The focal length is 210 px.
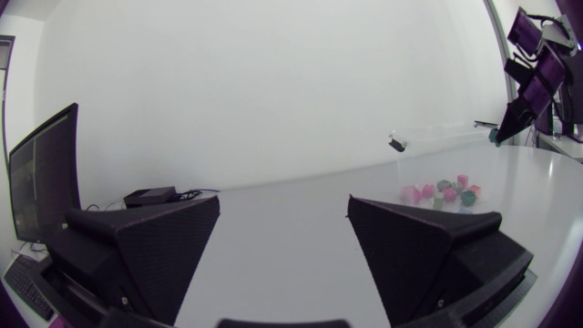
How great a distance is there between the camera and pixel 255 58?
738 millimetres

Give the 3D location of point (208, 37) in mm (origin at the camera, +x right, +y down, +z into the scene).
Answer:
(-309, -457, 726)

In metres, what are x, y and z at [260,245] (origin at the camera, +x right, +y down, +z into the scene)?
(-0.049, 0.207, 0.406)

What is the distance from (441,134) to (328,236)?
1.332ft

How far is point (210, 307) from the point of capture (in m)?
0.234

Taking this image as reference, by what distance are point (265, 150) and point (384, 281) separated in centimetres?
74.0

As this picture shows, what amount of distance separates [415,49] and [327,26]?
0.416 metres

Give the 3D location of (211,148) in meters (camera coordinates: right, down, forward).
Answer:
(-0.287, 0.001, 0.799)

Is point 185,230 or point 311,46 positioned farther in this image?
point 311,46

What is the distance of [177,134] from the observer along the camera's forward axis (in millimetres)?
793

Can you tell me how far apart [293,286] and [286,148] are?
563mm

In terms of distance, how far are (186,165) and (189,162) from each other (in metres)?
0.023

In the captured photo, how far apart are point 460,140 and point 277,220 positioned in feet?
1.520

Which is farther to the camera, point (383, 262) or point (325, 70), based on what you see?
point (325, 70)

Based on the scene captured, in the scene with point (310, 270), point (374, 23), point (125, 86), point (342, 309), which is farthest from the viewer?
point (125, 86)

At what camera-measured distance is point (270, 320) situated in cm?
20.8

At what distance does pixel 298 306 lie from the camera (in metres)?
0.228

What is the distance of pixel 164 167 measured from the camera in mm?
817

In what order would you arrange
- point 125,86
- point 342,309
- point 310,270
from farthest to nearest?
point 125,86
point 310,270
point 342,309

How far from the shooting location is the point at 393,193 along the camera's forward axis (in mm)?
509

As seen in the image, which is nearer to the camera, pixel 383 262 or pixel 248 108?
pixel 383 262

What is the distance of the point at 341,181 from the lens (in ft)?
2.278

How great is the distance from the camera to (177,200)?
28.80 inches
